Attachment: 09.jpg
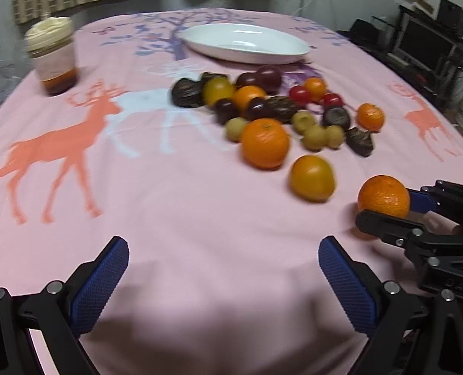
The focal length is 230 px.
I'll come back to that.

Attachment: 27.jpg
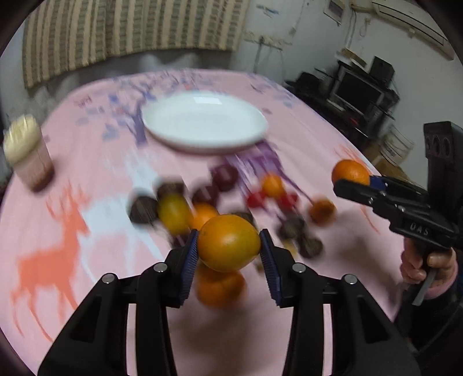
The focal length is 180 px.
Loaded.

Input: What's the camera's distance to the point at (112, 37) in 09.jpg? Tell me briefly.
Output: It's about 43.3 cm away.
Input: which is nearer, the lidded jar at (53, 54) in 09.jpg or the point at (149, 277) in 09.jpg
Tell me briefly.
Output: The point at (149, 277) in 09.jpg is closest.
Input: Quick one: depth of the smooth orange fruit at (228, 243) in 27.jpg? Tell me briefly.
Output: Its depth is about 9.5 cm.
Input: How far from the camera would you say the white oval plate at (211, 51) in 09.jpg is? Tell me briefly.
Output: Approximately 32.5 cm.
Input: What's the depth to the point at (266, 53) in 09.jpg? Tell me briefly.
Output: Around 31.0 cm.
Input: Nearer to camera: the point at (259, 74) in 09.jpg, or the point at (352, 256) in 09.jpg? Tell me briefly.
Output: The point at (352, 256) in 09.jpg is in front.
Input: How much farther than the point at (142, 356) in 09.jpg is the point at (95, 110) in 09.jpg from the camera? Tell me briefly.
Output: Approximately 14.3 cm.
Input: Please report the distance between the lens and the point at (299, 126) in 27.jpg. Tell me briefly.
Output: Close to 43.1 cm.
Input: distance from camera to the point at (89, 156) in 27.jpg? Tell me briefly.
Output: The depth is 24.3 cm.
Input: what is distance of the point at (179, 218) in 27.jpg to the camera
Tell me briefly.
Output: The depth is 18.2 cm.
